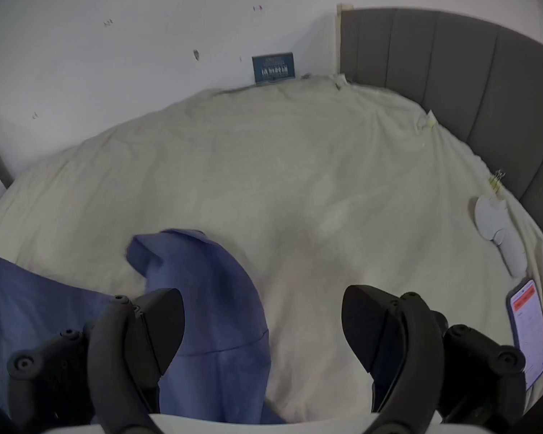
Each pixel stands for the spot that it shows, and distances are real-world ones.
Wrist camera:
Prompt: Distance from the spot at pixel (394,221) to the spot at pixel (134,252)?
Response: 298 millimetres

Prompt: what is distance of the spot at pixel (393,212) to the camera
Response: 228 millimetres

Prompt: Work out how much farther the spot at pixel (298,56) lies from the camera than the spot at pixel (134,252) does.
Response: 498 millimetres

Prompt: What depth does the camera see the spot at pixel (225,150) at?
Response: 353 millimetres

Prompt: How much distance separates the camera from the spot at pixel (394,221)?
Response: 220 millimetres

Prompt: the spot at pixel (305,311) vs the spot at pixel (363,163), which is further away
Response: The spot at pixel (363,163)

